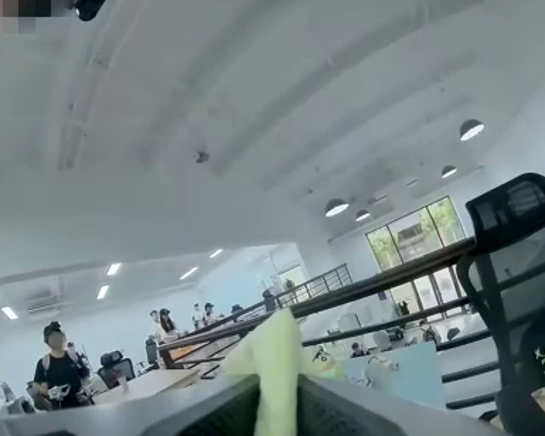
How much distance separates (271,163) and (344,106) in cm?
180.3

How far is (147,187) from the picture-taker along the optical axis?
3.06 m

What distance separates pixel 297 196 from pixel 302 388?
19.400ft

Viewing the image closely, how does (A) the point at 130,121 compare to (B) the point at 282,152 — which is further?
(B) the point at 282,152

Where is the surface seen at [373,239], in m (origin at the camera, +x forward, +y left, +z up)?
(6.115, -3.083, -0.585)

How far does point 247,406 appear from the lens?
65 mm

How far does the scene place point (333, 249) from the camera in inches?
252.59

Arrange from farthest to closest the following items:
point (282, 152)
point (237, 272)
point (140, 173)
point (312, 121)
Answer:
point (237, 272) → point (282, 152) → point (312, 121) → point (140, 173)

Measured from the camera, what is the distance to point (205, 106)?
2.79m

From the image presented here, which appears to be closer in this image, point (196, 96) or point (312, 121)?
point (196, 96)

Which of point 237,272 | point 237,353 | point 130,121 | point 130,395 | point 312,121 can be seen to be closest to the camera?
point 237,353

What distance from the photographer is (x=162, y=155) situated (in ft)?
10.20

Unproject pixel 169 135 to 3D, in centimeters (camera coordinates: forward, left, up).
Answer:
(288.0, 145.2, 122.6)

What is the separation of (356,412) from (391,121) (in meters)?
5.27

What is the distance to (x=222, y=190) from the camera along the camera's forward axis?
169.56 inches

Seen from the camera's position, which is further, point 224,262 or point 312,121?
point 224,262

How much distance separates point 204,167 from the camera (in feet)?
12.72

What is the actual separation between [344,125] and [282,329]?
183.15 inches

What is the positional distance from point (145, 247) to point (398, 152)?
5.96 metres

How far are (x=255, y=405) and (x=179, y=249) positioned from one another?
3352 millimetres

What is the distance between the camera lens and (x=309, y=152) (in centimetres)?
453.0

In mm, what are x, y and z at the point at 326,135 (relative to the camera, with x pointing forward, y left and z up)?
(4226, -1063, 1694)

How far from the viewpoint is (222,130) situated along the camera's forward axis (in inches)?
131.00
